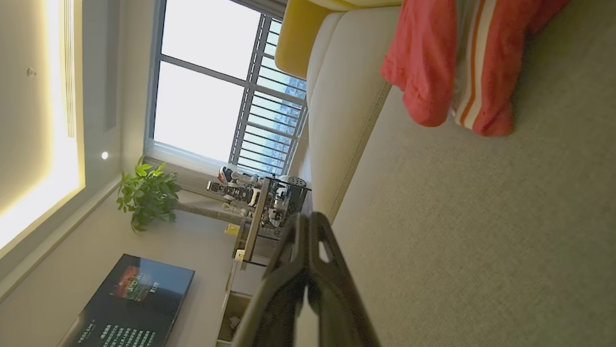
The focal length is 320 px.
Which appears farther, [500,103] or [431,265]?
[431,265]

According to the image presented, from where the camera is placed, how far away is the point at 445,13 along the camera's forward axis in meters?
0.185

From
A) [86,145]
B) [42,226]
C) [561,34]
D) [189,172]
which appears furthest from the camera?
[189,172]

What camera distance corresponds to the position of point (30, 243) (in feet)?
9.155

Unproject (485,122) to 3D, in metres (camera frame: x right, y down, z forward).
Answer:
(0.107, -0.030, 0.194)

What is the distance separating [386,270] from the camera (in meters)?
0.278

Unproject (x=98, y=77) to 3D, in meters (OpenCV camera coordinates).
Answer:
(-2.225, -1.021, 3.349)

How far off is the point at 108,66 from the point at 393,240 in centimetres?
413.0

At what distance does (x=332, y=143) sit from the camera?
781 millimetres

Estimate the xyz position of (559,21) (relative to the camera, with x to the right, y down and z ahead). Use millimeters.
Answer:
(139, -84, 177)

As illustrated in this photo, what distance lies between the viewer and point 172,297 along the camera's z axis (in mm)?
2811

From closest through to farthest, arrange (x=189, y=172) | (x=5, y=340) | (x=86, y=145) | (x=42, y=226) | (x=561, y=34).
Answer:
(x=561, y=34) < (x=5, y=340) < (x=42, y=226) < (x=86, y=145) < (x=189, y=172)

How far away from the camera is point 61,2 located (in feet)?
8.411

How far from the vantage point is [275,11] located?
3.546 metres

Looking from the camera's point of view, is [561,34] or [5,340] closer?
[561,34]

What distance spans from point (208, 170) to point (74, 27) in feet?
7.353

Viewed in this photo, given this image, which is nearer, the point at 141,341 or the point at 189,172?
the point at 141,341

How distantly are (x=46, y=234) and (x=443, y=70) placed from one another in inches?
154.39

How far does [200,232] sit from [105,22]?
244.0cm

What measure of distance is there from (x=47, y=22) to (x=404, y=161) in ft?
10.776

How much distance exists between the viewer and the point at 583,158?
0.145 metres

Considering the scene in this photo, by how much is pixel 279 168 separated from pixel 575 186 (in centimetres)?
453.8

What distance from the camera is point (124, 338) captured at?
2358 mm
